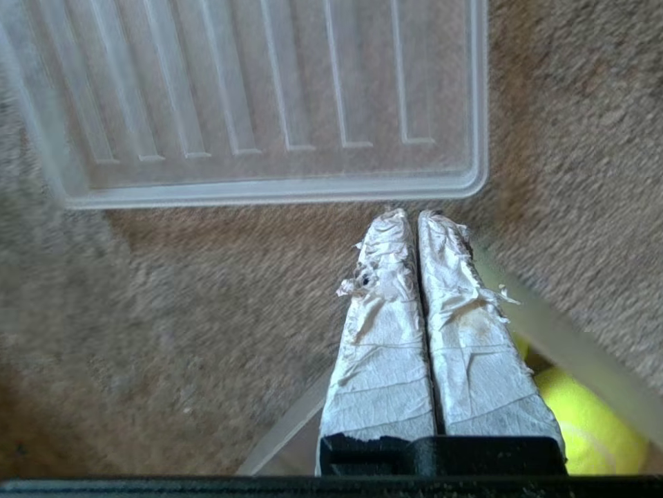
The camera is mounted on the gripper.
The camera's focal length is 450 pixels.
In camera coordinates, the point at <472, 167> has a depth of 236 millimetres.
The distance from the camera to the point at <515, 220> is 238 millimetres.
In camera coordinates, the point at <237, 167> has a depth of 282 millimetres.
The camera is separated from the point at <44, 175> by 333 millimetres.
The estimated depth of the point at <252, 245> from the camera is 299 millimetres.
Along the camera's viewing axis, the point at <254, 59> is 254 millimetres out.
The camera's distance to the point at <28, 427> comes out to 456 millimetres.
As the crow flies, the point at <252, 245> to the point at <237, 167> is 52 millimetres.
